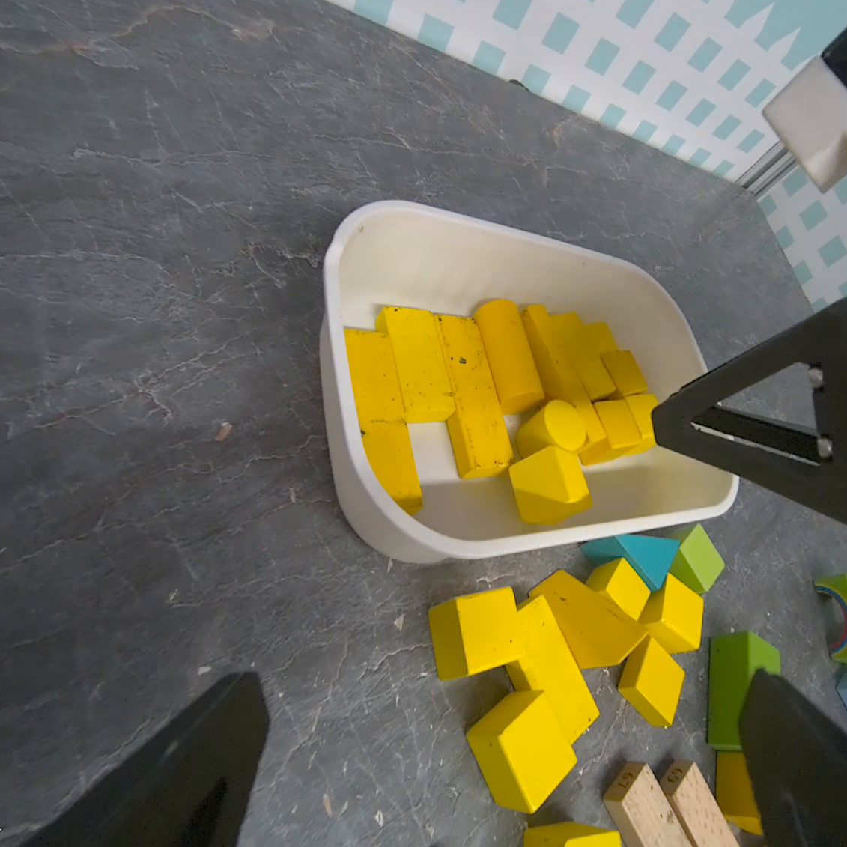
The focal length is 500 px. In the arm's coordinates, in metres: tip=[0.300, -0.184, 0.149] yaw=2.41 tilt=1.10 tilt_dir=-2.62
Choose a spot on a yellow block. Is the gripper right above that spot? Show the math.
Yellow block: pixel (524, 756)
Going straight down, the gripper lands at: (314, 725)
Offset right in the image ≈ 0.079 m
Offset up in the image ≈ -0.010 m
Image right, in the arm's axes = (cos(yaw), sin(yaw)) = (cos(2.41), sin(2.41)) = (-0.744, 0.668)
Image up, in the arm's axes = (-sin(yaw), cos(yaw)) = (-0.668, -0.744)
Move = offset right × image right + offset up × image up = 0.079 × (-0.744, 0.668) + (-0.010) × (-0.668, -0.744) = (-0.052, 0.060) m
New position = tip + move = (0.300, -0.184) + (-0.052, 0.060) = (0.248, -0.124) m
Distance to move = √((-0.052)² + 0.060²) = 0.079 m
Lined up (within 0.02 m)? 0.079 ≥ 0.02, so no
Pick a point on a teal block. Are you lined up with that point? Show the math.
Teal block: pixel (649, 553)
Going straight down, the gripper lands at: (314, 725)
Offset right in the image ≈ 0.167 m
Offset up in the image ≈ 0.081 m
Image right, in the arm's axes = (cos(yaw), sin(yaw)) = (cos(2.41), sin(2.41)) = (-0.744, 0.668)
Image up, in the arm's axes = (-sin(yaw), cos(yaw)) = (-0.668, -0.744)
Move = offset right × image right + offset up × image up = 0.167 × (-0.744, 0.668) + 0.081 × (-0.668, -0.744) = (-0.178, 0.051) m
New position = tip + move = (0.300, -0.184) + (-0.178, 0.051) = (0.122, -0.133) m
Distance to move = √((-0.178)² + 0.051²) = 0.185 m
Lined up (within 0.02 m)? 0.185 ≥ 0.02, so no
